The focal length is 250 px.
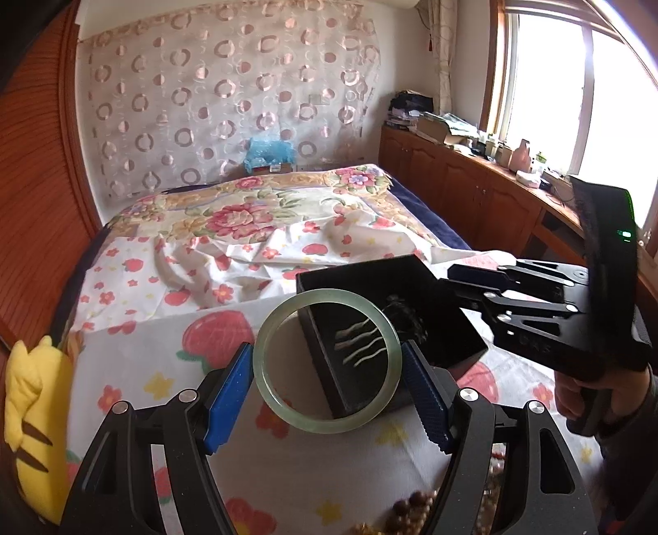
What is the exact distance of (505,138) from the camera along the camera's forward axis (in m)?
1.35

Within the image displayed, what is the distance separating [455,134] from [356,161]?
92.2 cm

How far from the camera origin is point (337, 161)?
190.5cm

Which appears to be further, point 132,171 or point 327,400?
point 132,171

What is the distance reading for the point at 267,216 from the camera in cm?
95.5

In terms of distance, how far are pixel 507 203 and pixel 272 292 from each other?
49.91 inches

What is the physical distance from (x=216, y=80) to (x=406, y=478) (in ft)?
6.67

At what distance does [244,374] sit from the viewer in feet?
0.33

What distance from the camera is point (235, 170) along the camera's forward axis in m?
1.73

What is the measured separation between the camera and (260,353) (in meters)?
0.11

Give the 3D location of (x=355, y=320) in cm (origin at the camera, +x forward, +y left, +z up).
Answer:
(24.7, -2.6, -4.0)

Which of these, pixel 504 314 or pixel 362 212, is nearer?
pixel 504 314

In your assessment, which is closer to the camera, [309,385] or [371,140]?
[309,385]

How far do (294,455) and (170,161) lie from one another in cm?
199.7

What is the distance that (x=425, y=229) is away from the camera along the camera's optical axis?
946 mm

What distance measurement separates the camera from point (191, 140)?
1.42 meters

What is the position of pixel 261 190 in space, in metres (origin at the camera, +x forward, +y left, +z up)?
(1.113, 0.317, 0.420)

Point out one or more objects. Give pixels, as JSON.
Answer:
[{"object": "jade bangle", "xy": [263, 370]}]
